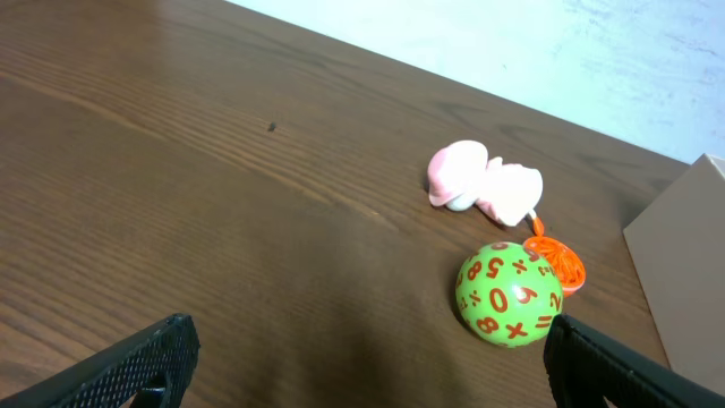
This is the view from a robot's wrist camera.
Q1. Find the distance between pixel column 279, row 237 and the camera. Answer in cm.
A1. The camera is separated from pixel column 279, row 237 by 27.6cm.

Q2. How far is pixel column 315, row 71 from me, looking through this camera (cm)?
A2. The distance between the lens and pixel column 315, row 71 is 48.2cm.

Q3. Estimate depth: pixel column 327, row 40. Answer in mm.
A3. Measured from the camera, pixel column 327, row 40 is 568mm away.

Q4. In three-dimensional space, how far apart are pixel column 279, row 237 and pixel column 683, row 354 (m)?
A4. distance from pixel column 279, row 237 to pixel column 683, row 354 is roughly 0.299m

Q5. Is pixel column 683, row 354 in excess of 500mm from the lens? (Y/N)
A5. N.

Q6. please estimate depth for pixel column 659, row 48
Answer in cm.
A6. The range from the camera to pixel column 659, row 48 is 46.3cm.

